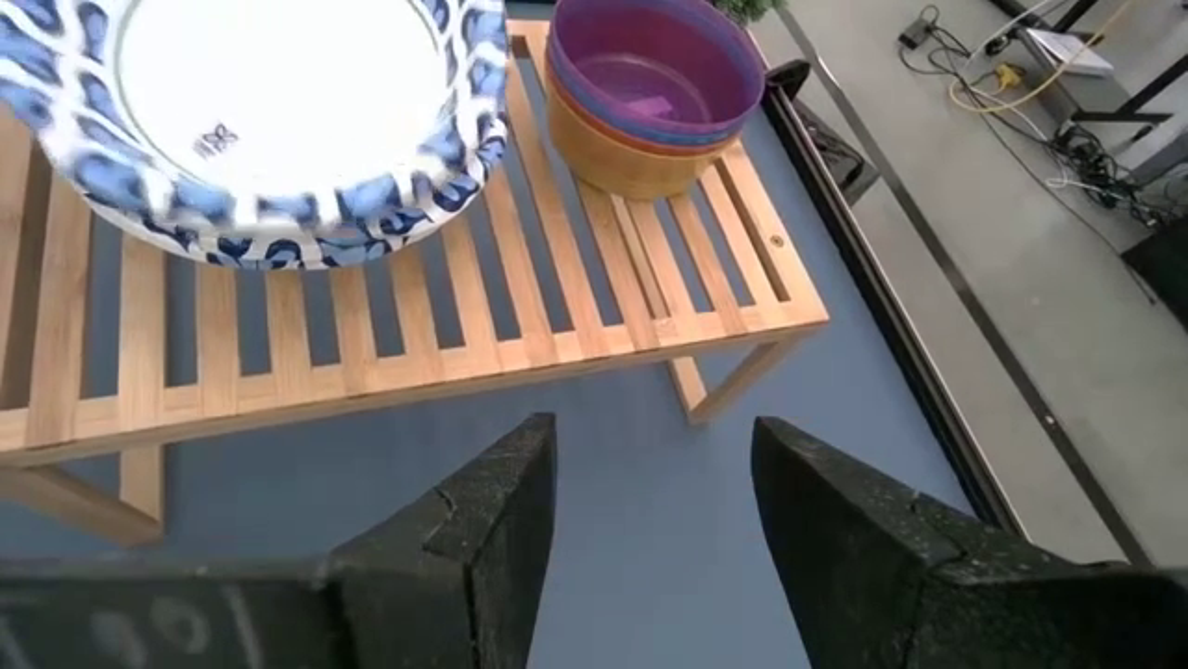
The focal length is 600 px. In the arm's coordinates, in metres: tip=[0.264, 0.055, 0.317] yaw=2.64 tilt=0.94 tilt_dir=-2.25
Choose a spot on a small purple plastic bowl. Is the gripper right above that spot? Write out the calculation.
Small purple plastic bowl: at (654, 58)
Spot straight below the gripper: (499, 633)
Offset right in the image ≈ 0.045 m
Offset up in the image ≈ 0.292 m
Image right, in the arm's axes = (cos(yaw), sin(yaw)) = (cos(2.64), sin(2.64)) = (-0.877, 0.481)
Image up, in the arm's axes = (-sin(yaw), cos(yaw)) = (-0.481, -0.877)
Move = offset right × image right + offset up × image up = 0.045 × (-0.877, 0.481) + 0.292 × (-0.481, -0.877) = (-0.180, -0.234) m
New position = tip + move = (0.264, 0.055) + (-0.180, -0.234) = (0.084, -0.179) m
Distance to move = √((-0.180)² + (-0.234)²) = 0.295 m
Lined up (within 0.02 m)? 0.295 ≥ 0.02, so no
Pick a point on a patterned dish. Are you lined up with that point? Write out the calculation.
Patterned dish: at (279, 132)
Spot straight below the gripper: (499, 633)
Offset right in the image ≈ -0.141 m
Offset up in the image ≈ 0.191 m
Image right, in the arm's axes = (cos(yaw), sin(yaw)) = (cos(2.64), sin(2.64)) = (-0.877, 0.481)
Image up, in the arm's axes = (-sin(yaw), cos(yaw)) = (-0.481, -0.877)
Move = offset right × image right + offset up × image up = -0.141 × (-0.877, 0.481) + 0.191 × (-0.481, -0.877) = (0.032, -0.235) m
New position = tip + move = (0.264, 0.055) + (0.032, -0.235) = (0.296, -0.180) m
Distance to move = √(0.032² + (-0.235)²) = 0.237 m
Lined up (within 0.02 m)? 0.237 ≥ 0.02, so no
